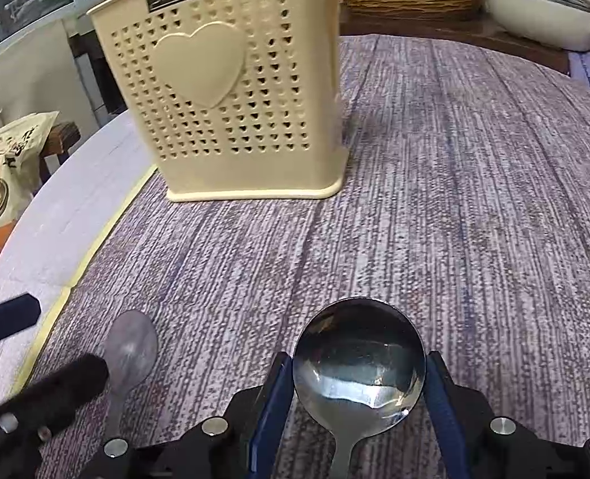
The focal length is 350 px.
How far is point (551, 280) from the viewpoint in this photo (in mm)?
144

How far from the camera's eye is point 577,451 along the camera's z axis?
0.05m

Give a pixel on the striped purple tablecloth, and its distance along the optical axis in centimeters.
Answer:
(554, 222), 17.0 centimeters

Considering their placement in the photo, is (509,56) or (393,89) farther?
(509,56)

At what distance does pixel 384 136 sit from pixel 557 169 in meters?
0.14

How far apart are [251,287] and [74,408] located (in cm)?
10.8

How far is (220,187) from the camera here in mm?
237

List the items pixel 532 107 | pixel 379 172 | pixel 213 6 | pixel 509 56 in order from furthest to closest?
pixel 509 56
pixel 532 107
pixel 379 172
pixel 213 6

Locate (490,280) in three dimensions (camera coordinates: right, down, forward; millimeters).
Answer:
(97, 20, 153)

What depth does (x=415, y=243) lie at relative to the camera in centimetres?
17.9

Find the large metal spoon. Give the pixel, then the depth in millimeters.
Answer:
(360, 358), 106 millimeters

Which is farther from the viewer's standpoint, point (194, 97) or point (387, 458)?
point (194, 97)

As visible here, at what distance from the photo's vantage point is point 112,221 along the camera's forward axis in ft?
0.83

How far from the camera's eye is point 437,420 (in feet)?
0.28

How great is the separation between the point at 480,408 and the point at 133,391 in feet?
0.50

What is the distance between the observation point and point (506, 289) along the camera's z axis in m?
0.15

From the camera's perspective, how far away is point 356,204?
209 mm

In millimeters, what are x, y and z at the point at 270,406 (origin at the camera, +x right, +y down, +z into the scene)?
(-8, 46, 88)

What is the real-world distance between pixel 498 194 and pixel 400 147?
0.09 meters
